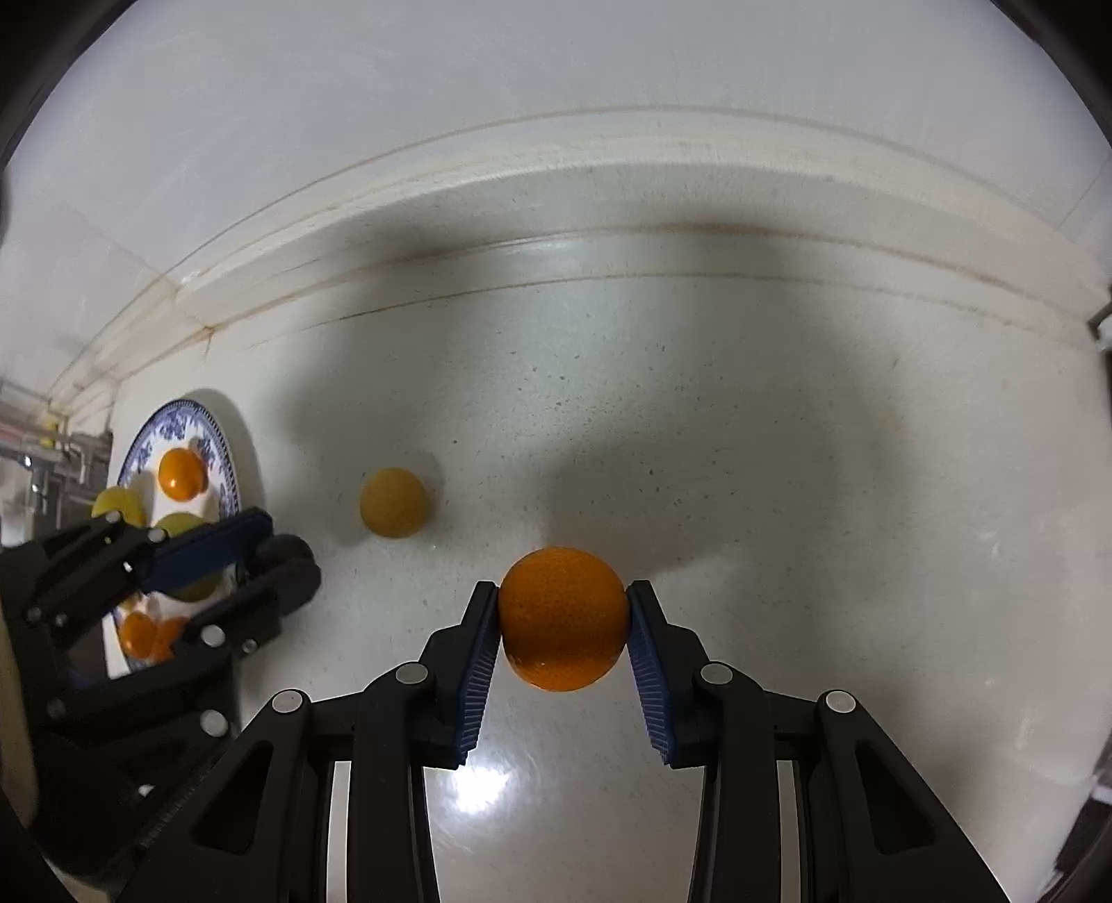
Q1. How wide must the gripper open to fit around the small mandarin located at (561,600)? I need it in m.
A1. 0.034

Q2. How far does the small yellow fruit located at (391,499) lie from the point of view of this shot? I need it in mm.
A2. 146

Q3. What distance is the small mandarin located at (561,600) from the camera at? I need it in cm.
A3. 10.3

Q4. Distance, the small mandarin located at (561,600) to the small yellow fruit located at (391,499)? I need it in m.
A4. 0.078

